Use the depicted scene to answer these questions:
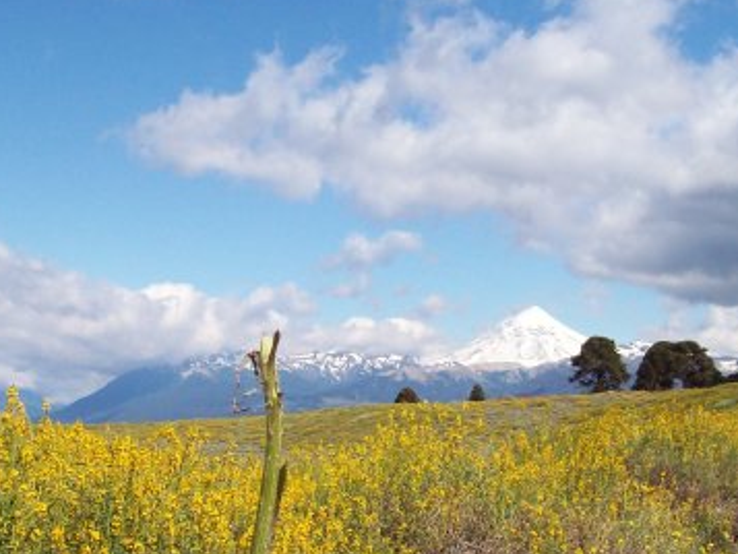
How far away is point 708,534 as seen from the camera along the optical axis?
9.18 m

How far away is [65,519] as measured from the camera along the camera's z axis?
467 cm

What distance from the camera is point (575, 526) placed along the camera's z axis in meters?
7.53

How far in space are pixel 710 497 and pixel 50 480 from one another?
25.2 ft

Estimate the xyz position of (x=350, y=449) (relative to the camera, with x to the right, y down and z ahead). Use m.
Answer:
(-0.20, 1.78, 9.26)

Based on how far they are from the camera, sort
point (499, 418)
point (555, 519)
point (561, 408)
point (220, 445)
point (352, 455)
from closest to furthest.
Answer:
point (555, 519) < point (352, 455) < point (220, 445) < point (499, 418) < point (561, 408)

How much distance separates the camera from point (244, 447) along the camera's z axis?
1399cm

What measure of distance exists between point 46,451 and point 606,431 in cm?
766

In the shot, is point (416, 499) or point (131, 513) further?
point (416, 499)

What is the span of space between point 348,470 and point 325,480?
225 mm

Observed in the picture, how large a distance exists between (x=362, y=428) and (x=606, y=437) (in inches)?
340

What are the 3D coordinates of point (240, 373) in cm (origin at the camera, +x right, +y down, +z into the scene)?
(-16, 12, 111)

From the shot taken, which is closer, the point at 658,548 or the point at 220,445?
the point at 658,548

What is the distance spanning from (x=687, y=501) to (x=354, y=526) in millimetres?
4327

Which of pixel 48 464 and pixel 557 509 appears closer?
pixel 48 464

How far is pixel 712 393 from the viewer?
24.0m

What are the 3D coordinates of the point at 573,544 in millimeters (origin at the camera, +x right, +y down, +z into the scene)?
(1598, 2109, 7187)

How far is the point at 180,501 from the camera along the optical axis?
5.05 meters

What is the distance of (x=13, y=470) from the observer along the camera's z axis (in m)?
4.75

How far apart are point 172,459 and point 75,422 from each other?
59.0 inches

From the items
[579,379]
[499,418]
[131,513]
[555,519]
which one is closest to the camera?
[131,513]

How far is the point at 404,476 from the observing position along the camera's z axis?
24.8 ft

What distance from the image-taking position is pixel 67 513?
15.7 feet
